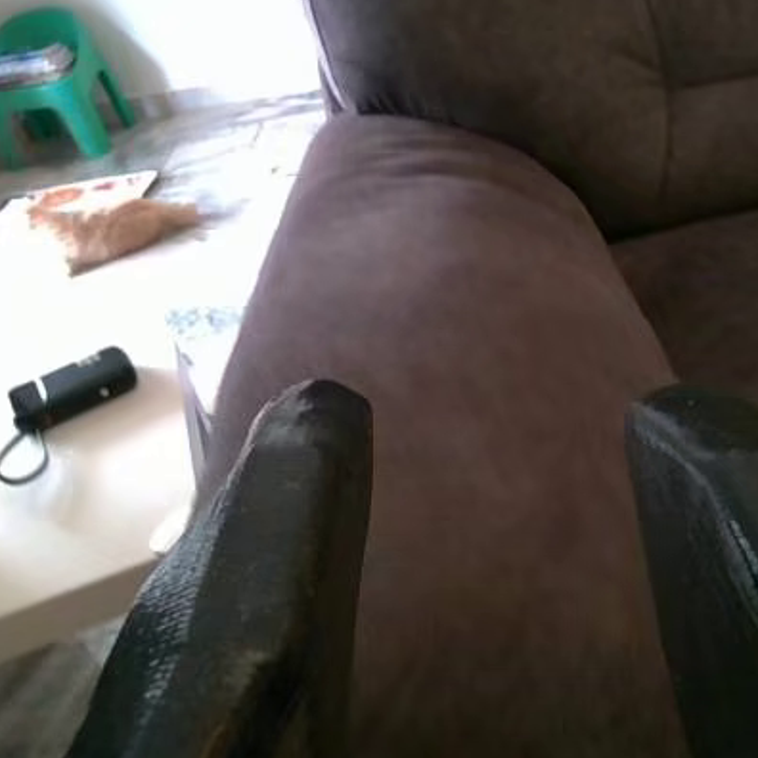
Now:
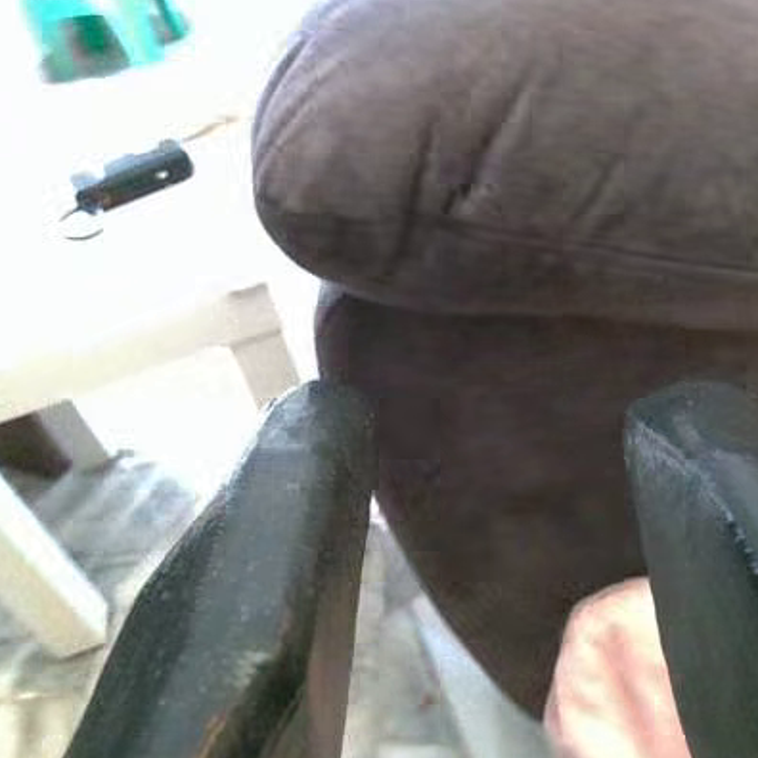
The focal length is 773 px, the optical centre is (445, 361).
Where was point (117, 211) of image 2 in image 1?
[59, 432]
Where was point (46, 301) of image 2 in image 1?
out of view
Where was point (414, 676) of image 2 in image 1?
out of view
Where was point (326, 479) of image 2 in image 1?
on the gripper
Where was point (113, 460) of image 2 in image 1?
hidden
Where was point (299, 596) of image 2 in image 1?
on the gripper
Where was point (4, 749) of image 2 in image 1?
out of view
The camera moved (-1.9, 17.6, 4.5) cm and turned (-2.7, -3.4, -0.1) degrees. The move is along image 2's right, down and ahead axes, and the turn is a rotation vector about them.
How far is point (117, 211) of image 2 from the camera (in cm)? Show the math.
Same point in image 1: (59, 432)
Lens distortion: small
Corrected for the turn = (59, 432) rotated by (2.7, 3.4, 0.1) degrees = (116, 393)
Shift in y = 393 − 211 = 182 px
Pixels from centre = 393 − 361 = 32 px
Depth = (focal length × move down − pixels from centre × move ahead) / shift = (773 × 17.6 − 32 × 4.5) / 182 = (13604.8 − 144) / 182 = 13460.8 / 182 = 74.0 cm
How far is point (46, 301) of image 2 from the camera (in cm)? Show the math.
Same point in image 1: out of view, so can't triangulate
Depth ≈ 61.2 cm
